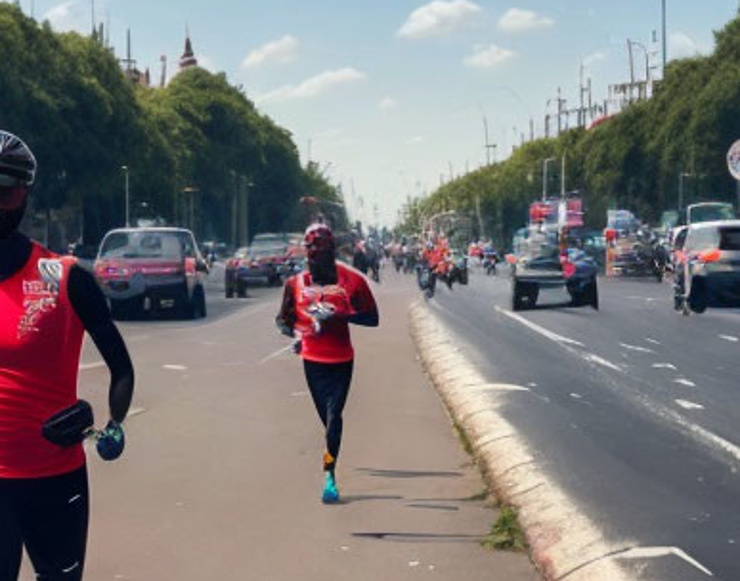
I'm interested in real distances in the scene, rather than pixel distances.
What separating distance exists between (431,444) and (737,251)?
24.0 metres

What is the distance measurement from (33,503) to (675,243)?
50.1 metres

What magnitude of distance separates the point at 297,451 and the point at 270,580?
5.95m

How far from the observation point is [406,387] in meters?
22.4

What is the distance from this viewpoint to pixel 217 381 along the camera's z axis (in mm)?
23549

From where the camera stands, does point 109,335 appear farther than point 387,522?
No

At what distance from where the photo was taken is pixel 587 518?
10.6m

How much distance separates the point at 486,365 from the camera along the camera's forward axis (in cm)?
2365

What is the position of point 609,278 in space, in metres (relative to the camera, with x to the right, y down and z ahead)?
(9.54, -0.47, 72.36)

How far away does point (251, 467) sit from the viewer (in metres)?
14.2

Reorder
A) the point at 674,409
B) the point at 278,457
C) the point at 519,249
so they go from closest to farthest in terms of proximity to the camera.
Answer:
the point at 278,457
the point at 674,409
the point at 519,249

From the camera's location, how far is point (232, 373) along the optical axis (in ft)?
81.8

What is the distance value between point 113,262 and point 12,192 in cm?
3564

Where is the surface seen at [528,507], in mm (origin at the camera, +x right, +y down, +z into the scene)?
(994, 1361, 11228)

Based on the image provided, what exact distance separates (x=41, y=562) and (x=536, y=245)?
40294mm

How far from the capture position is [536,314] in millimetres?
40467

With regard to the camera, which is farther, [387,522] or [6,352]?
[387,522]

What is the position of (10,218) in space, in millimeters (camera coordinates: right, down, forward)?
(-1160, -232, 5738)

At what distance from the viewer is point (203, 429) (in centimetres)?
1728

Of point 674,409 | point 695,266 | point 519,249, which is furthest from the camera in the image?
point 519,249

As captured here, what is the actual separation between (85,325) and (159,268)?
35.1m

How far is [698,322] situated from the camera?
3510cm
